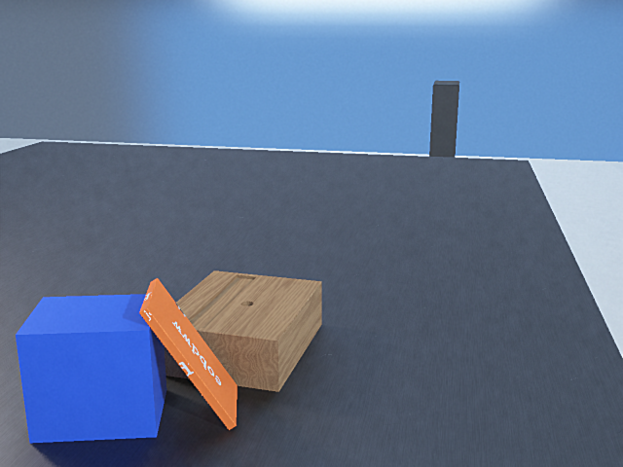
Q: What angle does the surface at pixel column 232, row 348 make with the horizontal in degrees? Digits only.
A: 90
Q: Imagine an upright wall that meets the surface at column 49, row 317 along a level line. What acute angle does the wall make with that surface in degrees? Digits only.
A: 90
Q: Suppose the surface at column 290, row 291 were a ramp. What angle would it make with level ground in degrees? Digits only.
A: 0
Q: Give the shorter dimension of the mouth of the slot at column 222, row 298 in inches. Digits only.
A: 0.8
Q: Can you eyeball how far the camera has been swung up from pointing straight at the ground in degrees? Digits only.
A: 73
